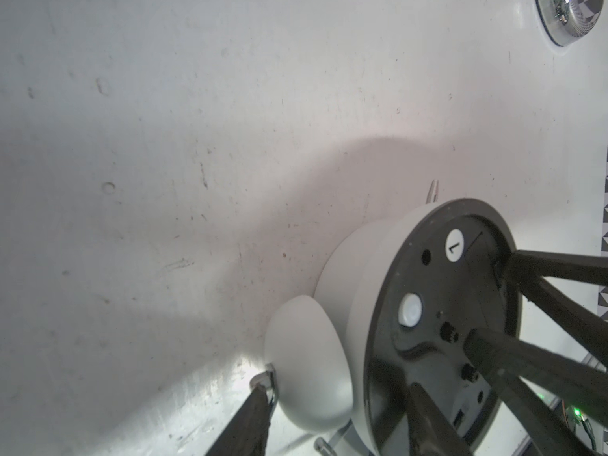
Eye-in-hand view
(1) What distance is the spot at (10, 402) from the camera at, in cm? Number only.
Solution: 8.3
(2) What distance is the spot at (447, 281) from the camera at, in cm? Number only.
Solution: 11.3
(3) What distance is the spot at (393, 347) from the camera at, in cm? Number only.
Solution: 9.5
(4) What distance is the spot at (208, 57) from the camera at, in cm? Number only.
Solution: 10.8
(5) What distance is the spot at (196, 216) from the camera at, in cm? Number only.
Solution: 10.8
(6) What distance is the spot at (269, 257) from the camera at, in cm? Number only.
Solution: 12.4
